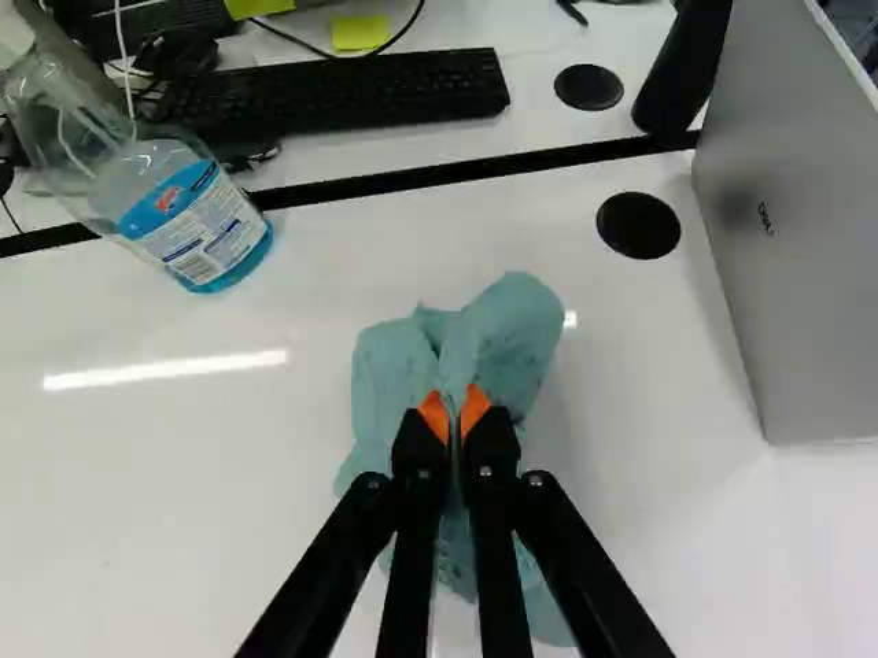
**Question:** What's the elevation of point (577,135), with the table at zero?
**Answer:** It's 0.0 cm up.

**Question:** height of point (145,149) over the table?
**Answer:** Its height is 13.1 cm.

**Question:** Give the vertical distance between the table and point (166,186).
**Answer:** It's 11.4 cm up.

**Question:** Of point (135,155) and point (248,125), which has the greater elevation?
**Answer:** Point (135,155) is higher.

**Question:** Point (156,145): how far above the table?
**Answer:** Its height is 12.9 cm.

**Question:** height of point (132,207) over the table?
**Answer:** Its height is 11.4 cm.

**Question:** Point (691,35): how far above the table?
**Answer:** Its height is 10.1 cm.

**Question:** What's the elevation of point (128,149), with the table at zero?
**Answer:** It's 13.6 cm up.

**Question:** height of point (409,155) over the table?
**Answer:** It's 0.0 cm up.

